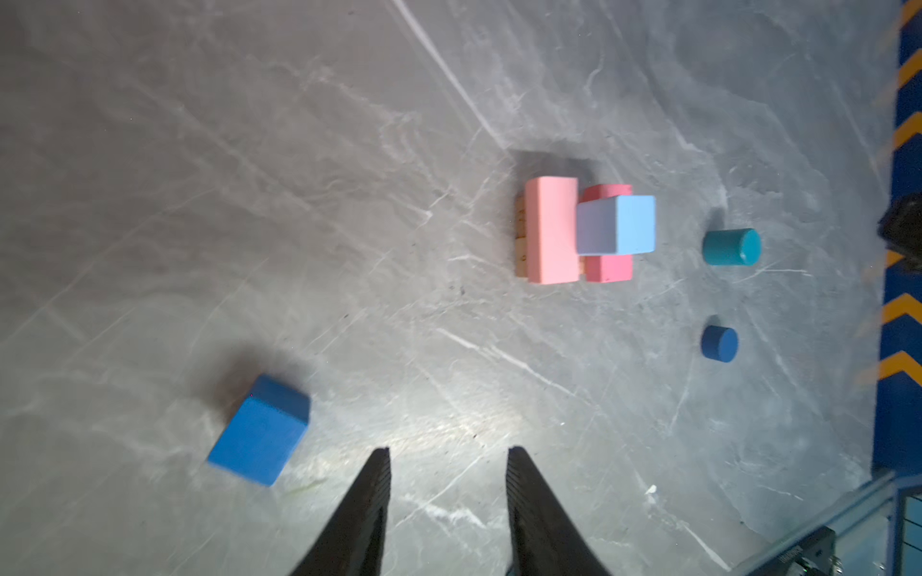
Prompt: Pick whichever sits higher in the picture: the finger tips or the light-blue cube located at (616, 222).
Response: The light-blue cube located at (616, 222)

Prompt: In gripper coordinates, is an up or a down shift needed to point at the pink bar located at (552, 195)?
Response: up

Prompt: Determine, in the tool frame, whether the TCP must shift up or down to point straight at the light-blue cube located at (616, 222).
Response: up

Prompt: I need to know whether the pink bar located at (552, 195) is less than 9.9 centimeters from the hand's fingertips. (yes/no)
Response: No

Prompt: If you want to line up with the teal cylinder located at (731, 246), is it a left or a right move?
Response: right

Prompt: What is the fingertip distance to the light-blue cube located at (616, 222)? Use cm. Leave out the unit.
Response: 14.8

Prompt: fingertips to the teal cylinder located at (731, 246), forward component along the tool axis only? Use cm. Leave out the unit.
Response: 19.5

